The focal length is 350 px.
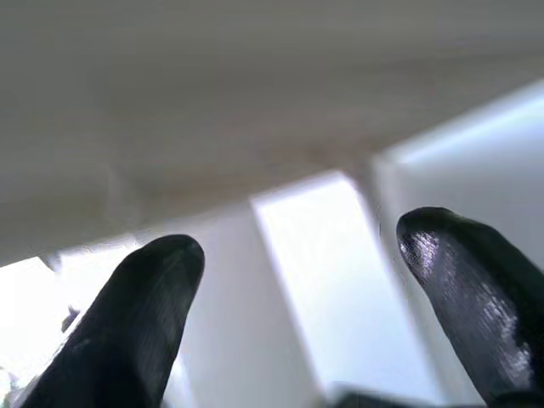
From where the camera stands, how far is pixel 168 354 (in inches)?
3.05

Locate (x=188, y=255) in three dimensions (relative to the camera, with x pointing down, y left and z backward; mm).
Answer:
(14, 22, -90)

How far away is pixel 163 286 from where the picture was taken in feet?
0.245

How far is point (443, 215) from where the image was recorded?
0.283ft

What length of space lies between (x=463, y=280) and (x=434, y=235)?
14mm

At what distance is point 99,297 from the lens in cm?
6.7

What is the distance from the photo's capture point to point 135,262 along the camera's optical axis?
75mm

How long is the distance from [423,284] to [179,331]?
64 millimetres

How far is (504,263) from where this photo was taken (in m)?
0.067

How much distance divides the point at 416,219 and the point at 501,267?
0.028 metres

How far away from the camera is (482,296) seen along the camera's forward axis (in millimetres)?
69

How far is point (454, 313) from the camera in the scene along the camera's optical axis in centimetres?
7.6

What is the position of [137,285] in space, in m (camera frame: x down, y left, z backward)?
(0.017, 0.027, -0.069)

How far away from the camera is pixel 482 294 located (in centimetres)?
6.9

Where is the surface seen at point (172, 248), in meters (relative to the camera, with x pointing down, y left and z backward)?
(0.012, 0.024, -0.084)
